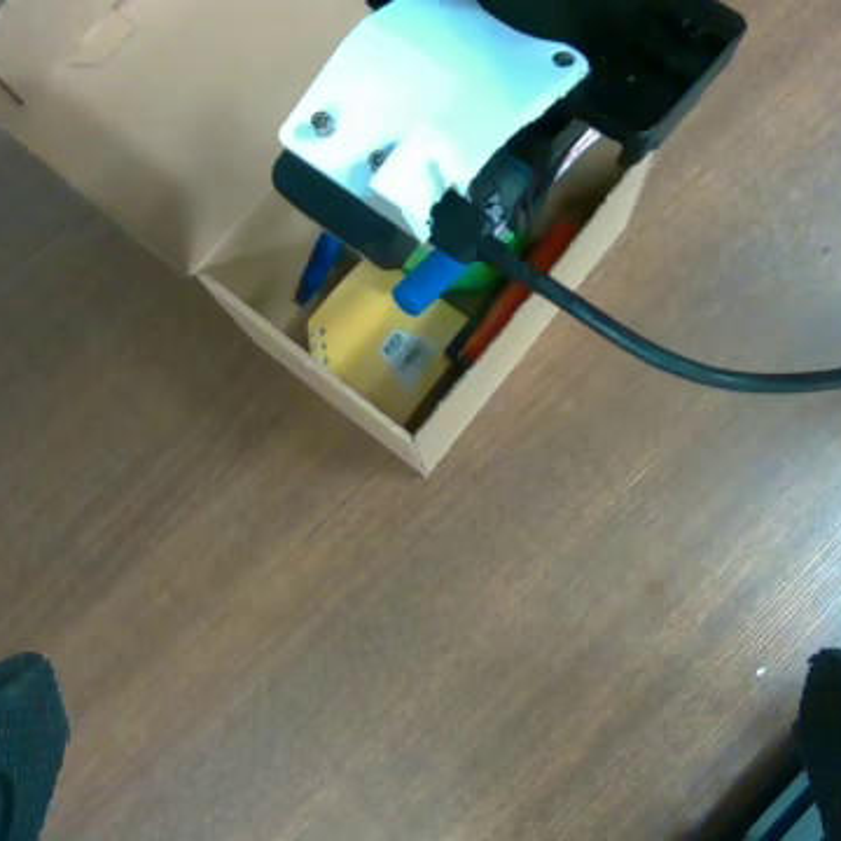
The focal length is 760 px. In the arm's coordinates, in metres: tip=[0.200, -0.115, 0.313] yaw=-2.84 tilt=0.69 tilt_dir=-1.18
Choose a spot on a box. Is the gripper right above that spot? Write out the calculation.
Box: at (146, 89)
Going straight down, the gripper lands at: (479, 622)
Gap right in the image ≈ -0.162 m
Gap up in the image ≈ 0.257 m
Image right, in the arm's axes = (cos(yaw), sin(yaw)) = (cos(-2.84), sin(-2.84)) = (-0.955, -0.297)
Image up, in the arm's axes = (-sin(yaw), cos(yaw)) = (0.297, -0.955)
Move = gap right × image right + gap up × image up = -0.162 × (-0.955, -0.297) + 0.257 × (0.297, -0.955) = (0.231, -0.197) m
Goal = tip + move = (0.200, -0.115) + (0.231, -0.197) = (0.431, -0.312) m
Length of the move = √(0.231² + (-0.197)²) = 0.304 m
Lined up (within 0.02 m)? 0.304 ≥ 0.02, so no
